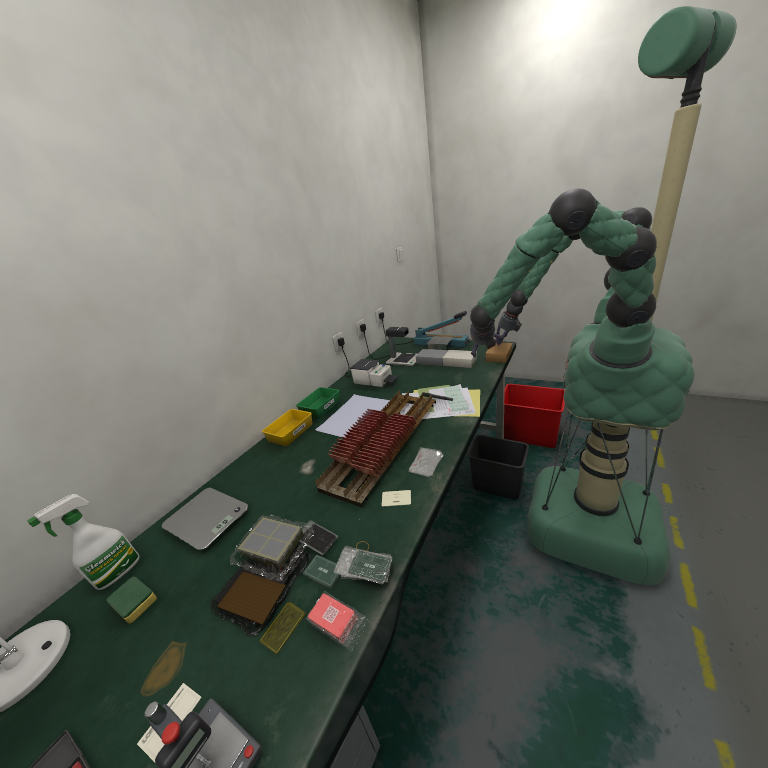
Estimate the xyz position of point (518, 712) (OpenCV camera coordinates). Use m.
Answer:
(0.442, 1.080, 1.070)

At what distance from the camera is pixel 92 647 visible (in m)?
0.72

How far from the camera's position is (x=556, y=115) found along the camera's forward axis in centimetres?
204.2

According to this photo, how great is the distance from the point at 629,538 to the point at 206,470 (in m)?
1.68

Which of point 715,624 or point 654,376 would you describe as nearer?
point 654,376

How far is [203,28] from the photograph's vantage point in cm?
103.0

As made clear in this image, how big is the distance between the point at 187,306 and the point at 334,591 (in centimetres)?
96.8

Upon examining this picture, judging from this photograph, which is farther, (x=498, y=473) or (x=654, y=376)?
(x=498, y=473)

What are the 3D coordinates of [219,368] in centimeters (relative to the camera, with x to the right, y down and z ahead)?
(-60.7, -5.7, 120.1)

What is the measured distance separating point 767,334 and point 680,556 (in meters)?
1.67

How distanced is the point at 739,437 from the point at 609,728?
187.8 cm

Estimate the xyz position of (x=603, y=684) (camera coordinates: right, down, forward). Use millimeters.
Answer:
(740, 1014, 1098)

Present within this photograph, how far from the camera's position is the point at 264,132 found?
125.5 cm

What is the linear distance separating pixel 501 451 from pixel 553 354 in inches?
50.19

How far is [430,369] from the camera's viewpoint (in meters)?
1.69

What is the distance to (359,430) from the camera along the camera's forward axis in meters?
1.19

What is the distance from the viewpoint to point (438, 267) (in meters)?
2.86

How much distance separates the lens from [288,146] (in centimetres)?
135.9

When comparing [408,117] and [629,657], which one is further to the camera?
[408,117]

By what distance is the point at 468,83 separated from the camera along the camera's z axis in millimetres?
2175

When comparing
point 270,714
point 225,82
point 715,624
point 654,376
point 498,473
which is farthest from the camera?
point 498,473

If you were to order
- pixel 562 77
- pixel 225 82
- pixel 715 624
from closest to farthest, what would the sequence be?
pixel 225 82 → pixel 715 624 → pixel 562 77

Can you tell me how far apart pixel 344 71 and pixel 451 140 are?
106.2 centimetres
